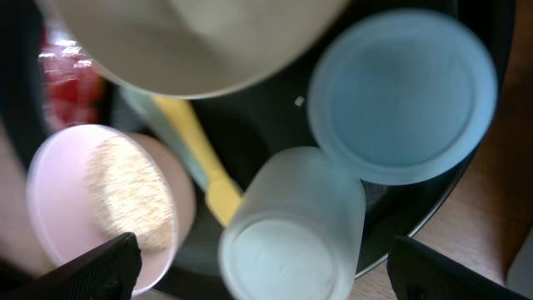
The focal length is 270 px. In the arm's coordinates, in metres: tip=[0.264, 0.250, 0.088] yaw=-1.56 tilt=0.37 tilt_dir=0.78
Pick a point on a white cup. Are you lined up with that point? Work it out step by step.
White cup: pixel (291, 225)
Spot straight below the gripper: (272, 232)
Error right in the image ~ 0.007 m
Error up in the image ~ 0.004 m
Image right, in the arm's axes = (cos(yaw), sin(yaw)) = (cos(-1.56), sin(-1.56)) = (0.011, -1.000)
Image up, in the arm's axes = (-sin(yaw), cos(yaw)) = (1.000, 0.011)
Move = error right * image right + error up * image up = 0.007 * (0.011, -1.000) + 0.004 * (1.000, 0.011) = (0.004, -0.007) m
Target = tip + move = (0.264, 0.250) + (0.004, -0.007) = (0.268, 0.243) m
Length of the move = sqrt(0.004**2 + (-0.007)**2) = 0.008 m
Lined up (within 0.02 m)? 0.008 < 0.02, so yes
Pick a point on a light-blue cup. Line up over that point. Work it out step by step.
Light-blue cup: pixel (403, 95)
Spot straight below the gripper: (272, 232)
Error right in the image ~ 0.043 m
Error up in the image ~ 0.053 m
Image right, in the arm's axes = (cos(yaw), sin(yaw)) = (cos(-1.56), sin(-1.56)) = (0.011, -1.000)
Image up, in the arm's axes = (-sin(yaw), cos(yaw)) = (1.000, 0.011)
Move = error right * image right + error up * image up = 0.043 * (0.011, -1.000) + 0.053 * (1.000, 0.011) = (0.053, -0.042) m
Target = tip + move = (0.264, 0.250) + (0.053, -0.042) = (0.317, 0.208) m
Length of the move = sqrt(0.053**2 + (-0.042)**2) = 0.068 m
Lined up before moving (within 0.02 m)? 0.068 >= 0.02, so no
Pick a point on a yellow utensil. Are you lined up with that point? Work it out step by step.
Yellow utensil: pixel (200, 150)
Spot straight below the gripper: (272, 232)
Error right in the image ~ -0.074 m
Error up in the image ~ 0.016 m
Image right, in the arm's axes = (cos(yaw), sin(yaw)) = (cos(-1.56), sin(-1.56)) = (0.011, -1.000)
Image up, in the arm's axes = (-sin(yaw), cos(yaw)) = (1.000, 0.011)
Move = error right * image right + error up * image up = -0.074 * (0.011, -1.000) + 0.016 * (1.000, 0.011) = (0.015, 0.074) m
Target = tip + move = (0.264, 0.250) + (0.015, 0.074) = (0.279, 0.324) m
Length of the move = sqrt(0.015**2 + 0.074**2) = 0.076 m
Lined up (within 0.02 m)? 0.076 >= 0.02, so no
